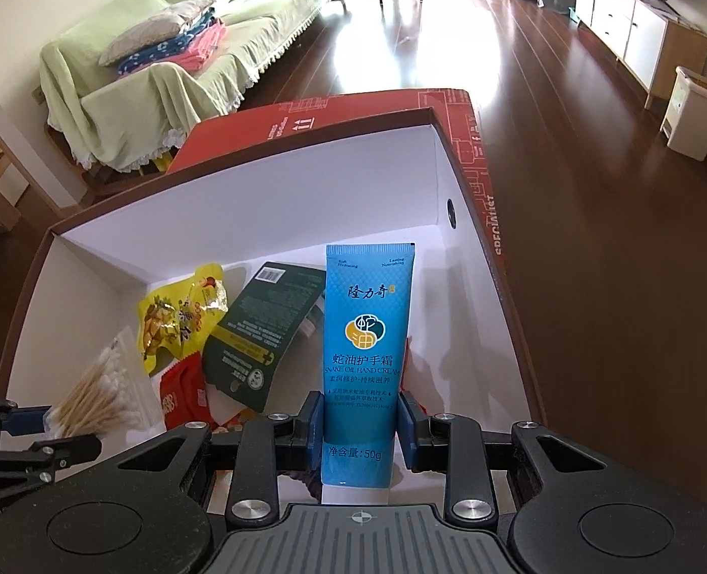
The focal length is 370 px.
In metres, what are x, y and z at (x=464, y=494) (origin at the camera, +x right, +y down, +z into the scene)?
(0.020, 0.038, 0.059)

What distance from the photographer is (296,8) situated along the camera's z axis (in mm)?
1829

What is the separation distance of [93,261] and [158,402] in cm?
14.9

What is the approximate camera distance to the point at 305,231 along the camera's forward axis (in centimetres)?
29.6

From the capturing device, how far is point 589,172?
46.58 inches

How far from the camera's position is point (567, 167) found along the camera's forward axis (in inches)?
47.78

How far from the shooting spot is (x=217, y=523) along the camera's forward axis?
0.176 feet

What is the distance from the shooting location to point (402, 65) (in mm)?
1775

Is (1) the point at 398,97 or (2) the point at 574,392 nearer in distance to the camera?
(1) the point at 398,97

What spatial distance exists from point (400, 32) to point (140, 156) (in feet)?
5.934

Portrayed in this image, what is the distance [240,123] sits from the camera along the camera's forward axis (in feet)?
1.499

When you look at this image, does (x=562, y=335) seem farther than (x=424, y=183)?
Yes

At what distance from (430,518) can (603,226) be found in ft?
4.311

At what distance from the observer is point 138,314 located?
317 millimetres

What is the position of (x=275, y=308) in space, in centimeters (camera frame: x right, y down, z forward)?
(-5.5, 1.5, 25.9)

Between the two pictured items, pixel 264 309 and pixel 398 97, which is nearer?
pixel 264 309

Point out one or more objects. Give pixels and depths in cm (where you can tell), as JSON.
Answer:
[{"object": "box", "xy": [262, 203], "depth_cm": 26.5}, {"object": "white cabinet", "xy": [624, 22]}, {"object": "green-covered sofa", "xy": [161, 63], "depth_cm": 98.6}, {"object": "blue hand cream tube", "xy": [367, 333], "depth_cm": 14.2}]

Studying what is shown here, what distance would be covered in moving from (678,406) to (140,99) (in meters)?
1.968
